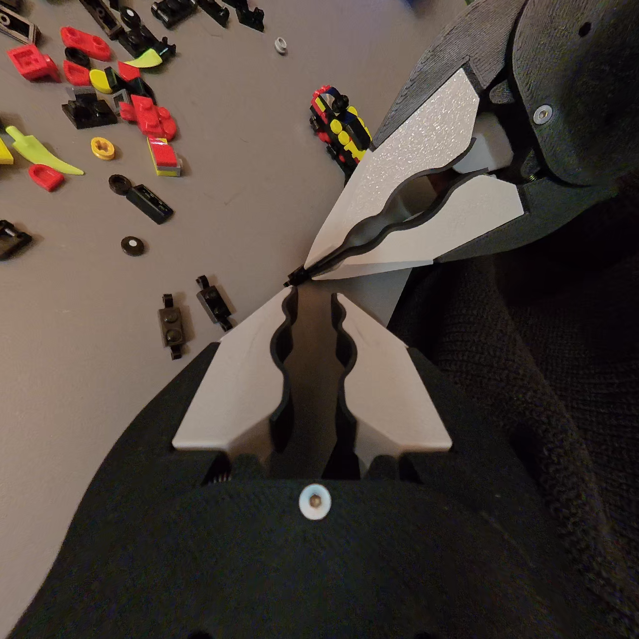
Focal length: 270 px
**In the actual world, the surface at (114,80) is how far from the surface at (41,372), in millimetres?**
121

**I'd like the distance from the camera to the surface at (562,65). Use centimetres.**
9.2

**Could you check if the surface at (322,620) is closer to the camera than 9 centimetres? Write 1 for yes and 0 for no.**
1

